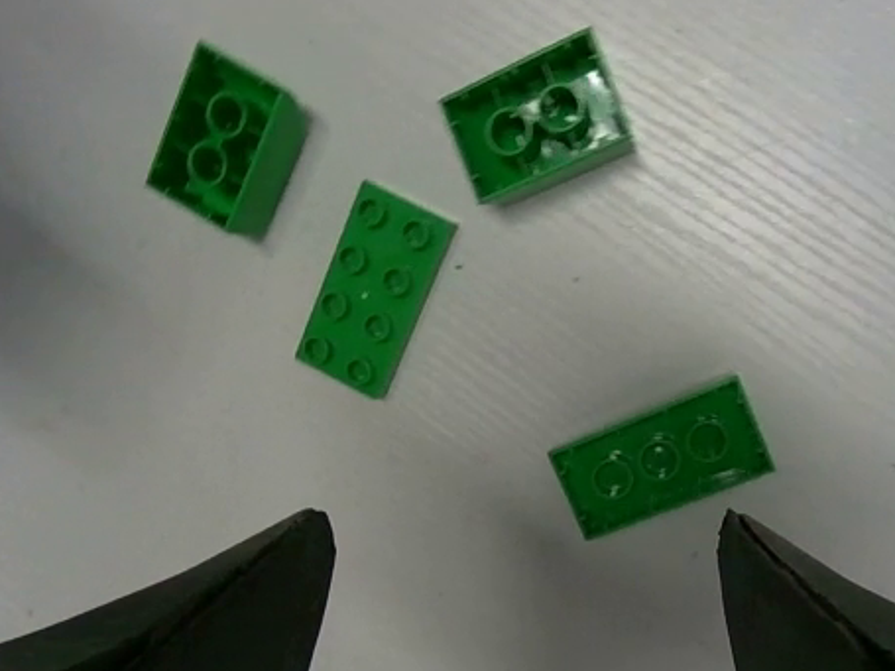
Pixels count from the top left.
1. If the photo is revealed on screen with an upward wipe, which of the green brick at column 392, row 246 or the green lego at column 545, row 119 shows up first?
The green brick.
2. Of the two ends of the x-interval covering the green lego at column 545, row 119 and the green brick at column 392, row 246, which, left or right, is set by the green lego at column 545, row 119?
Right.
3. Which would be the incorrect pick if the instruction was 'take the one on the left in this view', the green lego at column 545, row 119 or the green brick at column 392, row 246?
The green lego.
